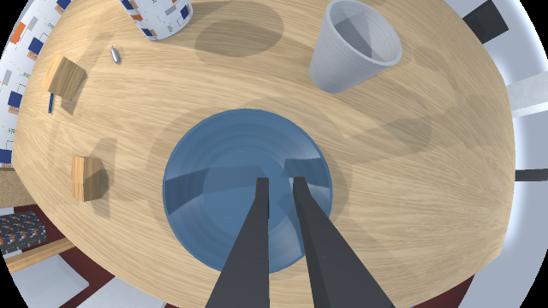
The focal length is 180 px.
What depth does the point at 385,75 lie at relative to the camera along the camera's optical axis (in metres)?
0.192

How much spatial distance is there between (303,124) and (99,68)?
0.991 feet

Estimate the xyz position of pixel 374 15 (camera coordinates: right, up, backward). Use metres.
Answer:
(0.088, 0.121, -0.107)

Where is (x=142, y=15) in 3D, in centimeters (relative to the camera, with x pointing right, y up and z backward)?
(-13.8, 14.6, -11.3)

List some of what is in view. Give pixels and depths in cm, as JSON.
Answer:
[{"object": "block", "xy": [86, 178], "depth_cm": 12.2}, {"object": "plate", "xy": [228, 180], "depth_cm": 16.1}, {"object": "cup", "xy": [363, 35], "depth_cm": 13.3}, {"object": "plug", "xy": [115, 55], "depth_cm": 15.0}]

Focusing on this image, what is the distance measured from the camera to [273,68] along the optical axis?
0.579 ft

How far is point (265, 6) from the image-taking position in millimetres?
183

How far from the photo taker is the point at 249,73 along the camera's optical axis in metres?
0.174

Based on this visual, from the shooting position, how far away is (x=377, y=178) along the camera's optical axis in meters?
0.180

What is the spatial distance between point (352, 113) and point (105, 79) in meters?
0.323

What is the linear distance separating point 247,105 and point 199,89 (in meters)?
0.055

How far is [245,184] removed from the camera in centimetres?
16.2

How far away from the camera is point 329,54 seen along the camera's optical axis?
11.9 centimetres

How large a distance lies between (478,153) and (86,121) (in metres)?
0.724

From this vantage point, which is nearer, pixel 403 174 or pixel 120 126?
pixel 120 126

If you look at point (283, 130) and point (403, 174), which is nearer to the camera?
point (283, 130)

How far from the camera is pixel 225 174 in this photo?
0.528 feet
